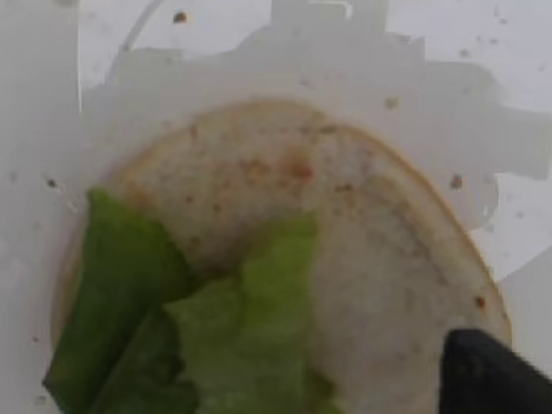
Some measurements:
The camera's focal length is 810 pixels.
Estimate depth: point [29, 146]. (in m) 0.164 metres
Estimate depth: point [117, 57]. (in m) 0.157 metres
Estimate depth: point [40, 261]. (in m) 0.173 metres
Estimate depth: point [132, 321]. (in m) 0.154 metres
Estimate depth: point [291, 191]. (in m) 0.153 metres
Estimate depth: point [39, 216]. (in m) 0.169 metres
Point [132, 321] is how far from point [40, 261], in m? 0.031 metres
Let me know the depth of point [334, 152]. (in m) 0.151 metres
